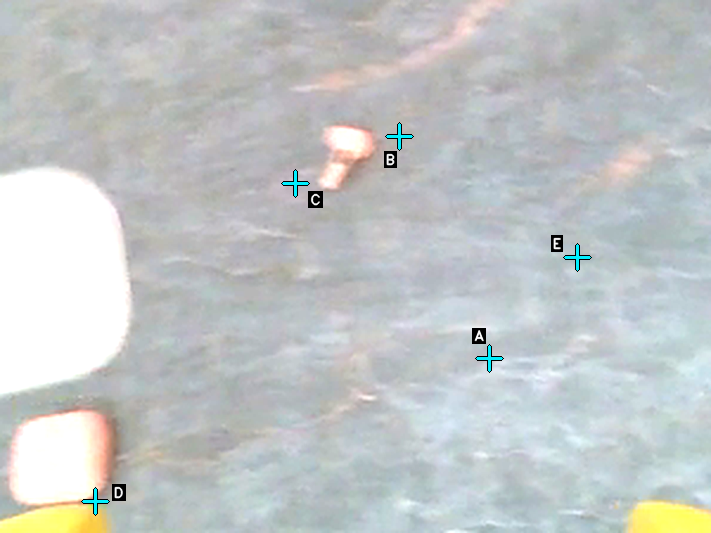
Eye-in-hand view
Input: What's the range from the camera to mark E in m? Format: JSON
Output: {"result_m": 0.374}
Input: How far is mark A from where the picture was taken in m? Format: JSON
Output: {"result_m": 0.384}
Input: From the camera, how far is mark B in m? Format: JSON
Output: {"result_m": 0.439}
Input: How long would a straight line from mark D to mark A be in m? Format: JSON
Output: {"result_m": 0.228}
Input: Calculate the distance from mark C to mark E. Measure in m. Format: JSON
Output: {"result_m": 0.157}
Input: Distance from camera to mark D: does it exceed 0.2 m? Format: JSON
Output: {"result": true}
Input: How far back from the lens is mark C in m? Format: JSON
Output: {"result_m": 0.468}
